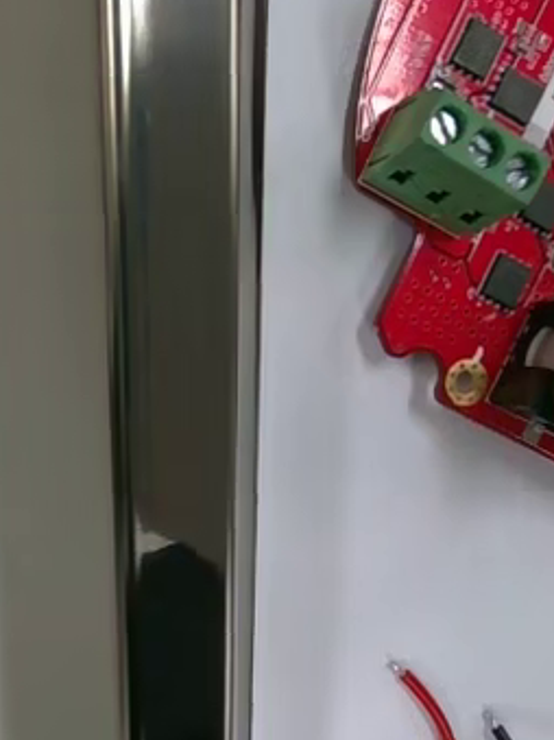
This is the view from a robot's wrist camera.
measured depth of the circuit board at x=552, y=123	13.5 cm
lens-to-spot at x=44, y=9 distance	10.9 cm
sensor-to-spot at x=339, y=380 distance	12.8 cm
